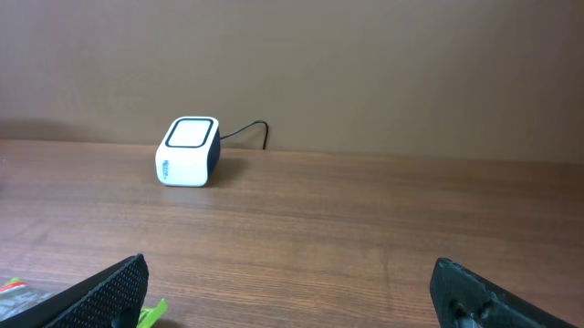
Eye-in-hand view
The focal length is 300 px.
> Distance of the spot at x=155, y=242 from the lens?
Depth: 37.6 cm.
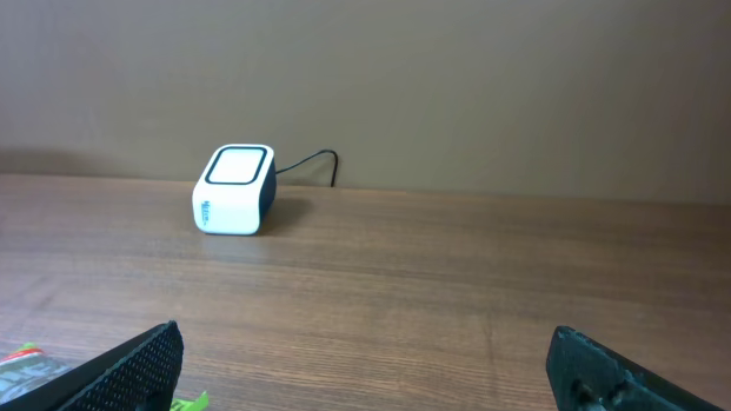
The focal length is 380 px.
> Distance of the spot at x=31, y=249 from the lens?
Depth: 47.5 cm.
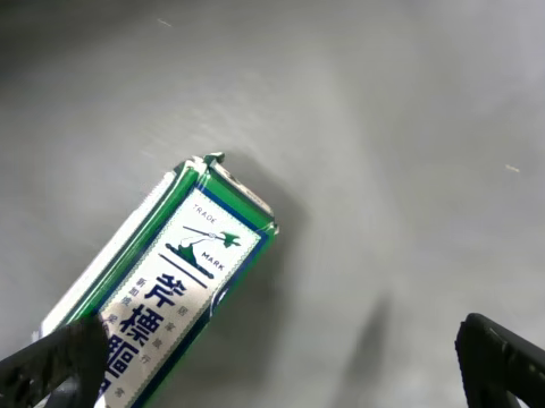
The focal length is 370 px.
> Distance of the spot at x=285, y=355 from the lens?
Depth: 13.9 cm.
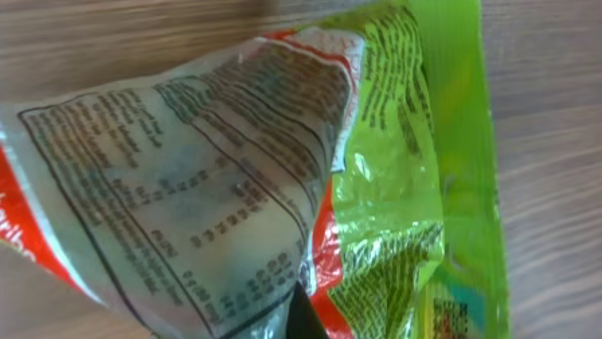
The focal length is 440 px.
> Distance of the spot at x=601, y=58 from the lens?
Depth: 26.9 cm.
